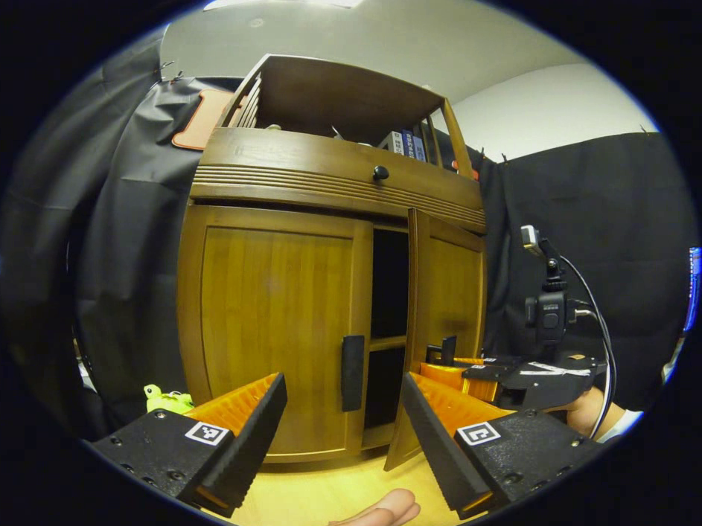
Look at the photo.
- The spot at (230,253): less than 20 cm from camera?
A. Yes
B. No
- B. No
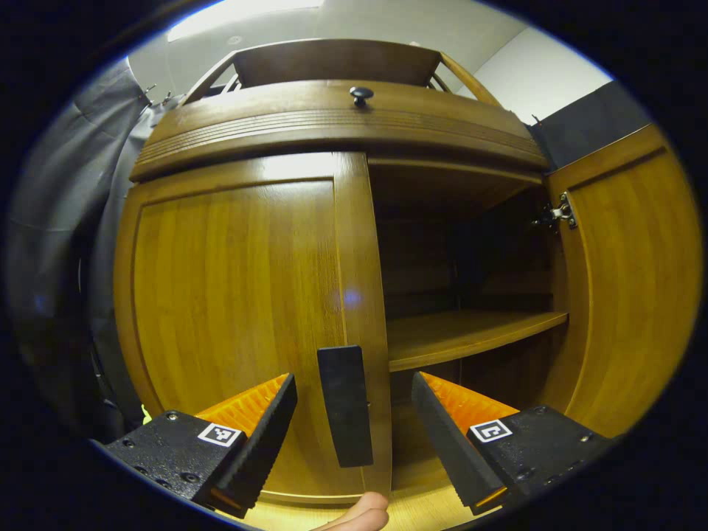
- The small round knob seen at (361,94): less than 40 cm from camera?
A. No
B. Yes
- B. Yes
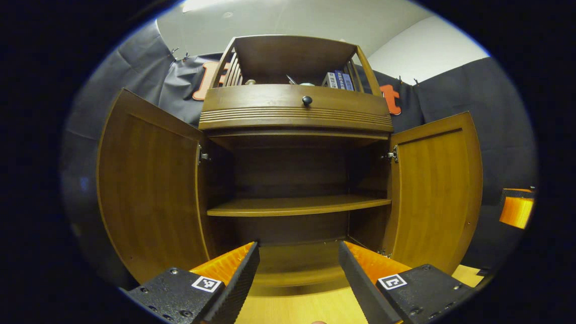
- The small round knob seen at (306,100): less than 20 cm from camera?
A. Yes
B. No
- B. No
